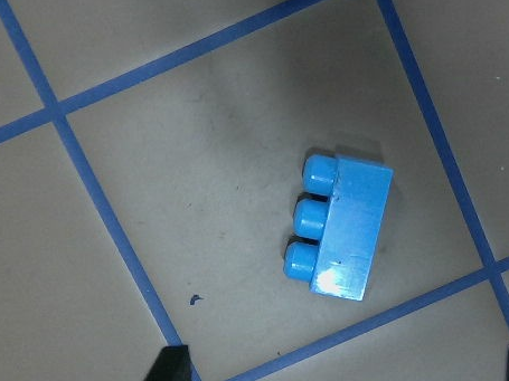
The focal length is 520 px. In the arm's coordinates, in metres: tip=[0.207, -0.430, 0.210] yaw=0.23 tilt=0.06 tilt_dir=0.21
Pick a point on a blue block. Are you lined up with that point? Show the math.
Blue block: pixel (342, 222)
Where the gripper would land: (314, 221)
Error right in the image ≈ 0.019 m
Error up in the image ≈ 0.000 m
Image right, in the arm's axes = (cos(yaw), sin(yaw)) = (cos(0.23), sin(0.23)) = (0.974, 0.228)
Image up, in the arm's axes = (-sin(yaw), cos(yaw)) = (-0.228, 0.974)
Move = error right × image right + error up × image up = 0.019 × (0.974, 0.228) + 0.000 × (-0.228, 0.974) = (0.019, 0.004) m
New position = tip + move = (0.207, -0.430) + (0.019, 0.004) = (0.226, -0.426) m
Length of the move = √(0.019² + 0.004²) = 0.019 m
Lined up (within 0.02 m)? 0.019 < 0.02, so yes
